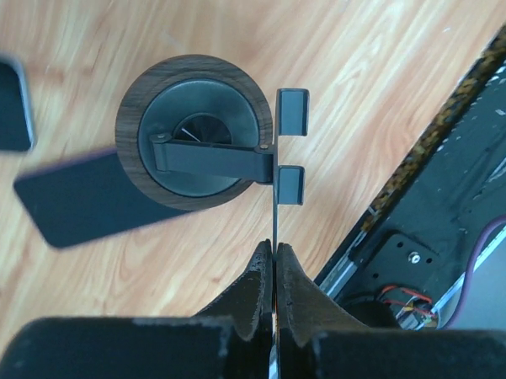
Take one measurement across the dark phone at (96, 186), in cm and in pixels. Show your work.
Real size ≈ 7.1 cm
Edges: (87, 154), (111, 235)
Apparent size = √((111 − 87)² + (235 − 154)²) = 84 px
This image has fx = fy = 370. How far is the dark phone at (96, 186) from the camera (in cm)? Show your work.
Distance from the camera = focal length × real size / apparent size = 370 × 7.1 / 84 = 31.3 cm
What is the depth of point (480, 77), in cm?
31.6
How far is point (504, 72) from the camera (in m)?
0.30
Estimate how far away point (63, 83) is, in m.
0.27
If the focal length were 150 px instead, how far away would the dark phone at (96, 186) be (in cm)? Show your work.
Distance from the camera = focal length × real size / apparent size = 150 × 7.1 / 84 = 12.7 cm
